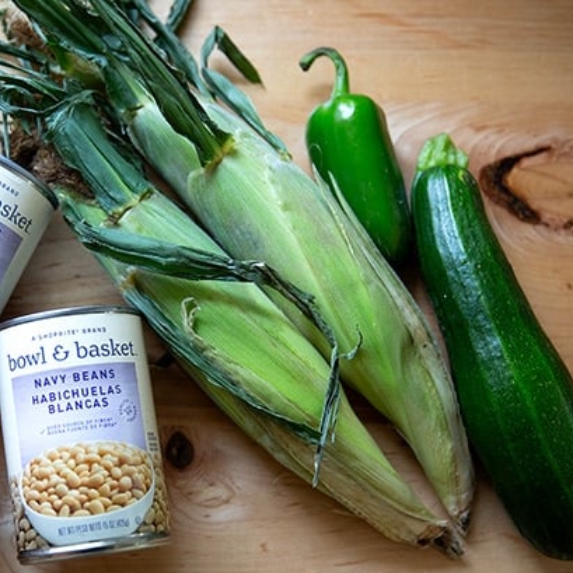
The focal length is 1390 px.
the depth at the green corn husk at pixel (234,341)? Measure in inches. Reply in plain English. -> The green corn husk at pixel (234,341) lies at roughly 26.3 in from the camera.
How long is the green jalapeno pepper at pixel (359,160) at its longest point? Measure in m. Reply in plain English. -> In real life, the green jalapeno pepper at pixel (359,160) is about 0.115 m long.
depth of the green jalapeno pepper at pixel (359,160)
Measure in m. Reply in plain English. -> The green jalapeno pepper at pixel (359,160) is at a depth of 0.699 m.
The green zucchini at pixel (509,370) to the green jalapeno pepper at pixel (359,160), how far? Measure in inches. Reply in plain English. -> As the crow flies, the green zucchini at pixel (509,370) to the green jalapeno pepper at pixel (359,160) is 5.1 in.
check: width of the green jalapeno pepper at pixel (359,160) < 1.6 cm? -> No
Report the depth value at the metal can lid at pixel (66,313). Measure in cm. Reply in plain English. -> The metal can lid at pixel (66,313) sits 63.5 cm from the camera.
